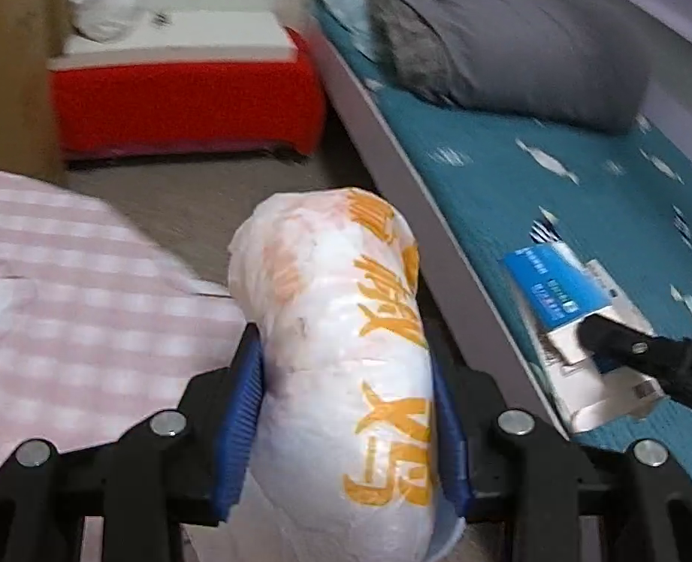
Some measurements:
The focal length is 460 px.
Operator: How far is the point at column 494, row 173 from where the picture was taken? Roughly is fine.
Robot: About 0.91 meters.
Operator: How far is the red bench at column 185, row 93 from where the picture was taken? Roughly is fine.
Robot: About 1.11 meters.
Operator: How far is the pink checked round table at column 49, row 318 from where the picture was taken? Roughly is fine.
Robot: About 0.21 meters.
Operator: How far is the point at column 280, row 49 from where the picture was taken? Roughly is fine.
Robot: About 1.14 meters.
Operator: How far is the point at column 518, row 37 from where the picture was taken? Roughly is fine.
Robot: About 0.94 meters.
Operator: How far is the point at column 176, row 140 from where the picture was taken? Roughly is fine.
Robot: About 1.21 meters.
